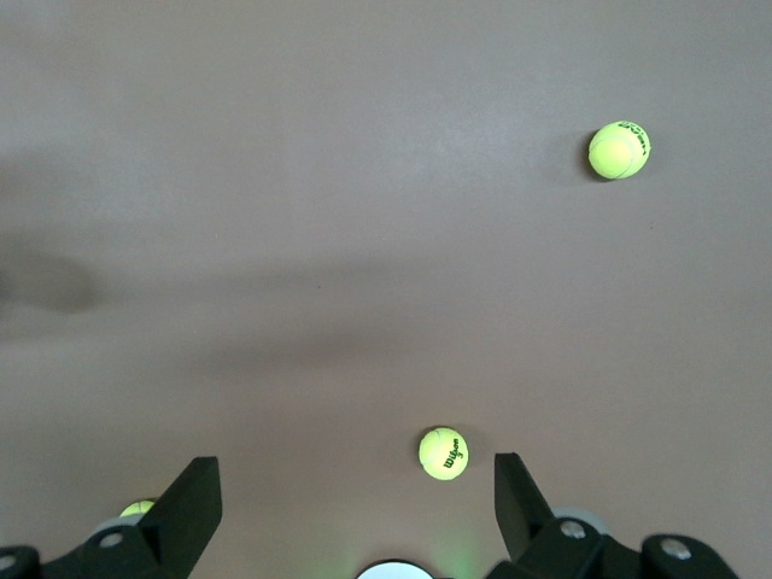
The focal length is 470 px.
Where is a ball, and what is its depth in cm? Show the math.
Pixel: (620, 147)
Endpoints: (607, 125), (631, 175)
Size in pixels = sqrt((631 - 607)^2 + (175 - 125)^2) = 55 px
Real size: about 6.6 cm
Depth = focal length * real size / size in pixels = 470 * 6.6 / 55 = 56.4 cm
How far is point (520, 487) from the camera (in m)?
0.124
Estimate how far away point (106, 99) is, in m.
0.597
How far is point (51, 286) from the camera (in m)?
0.651
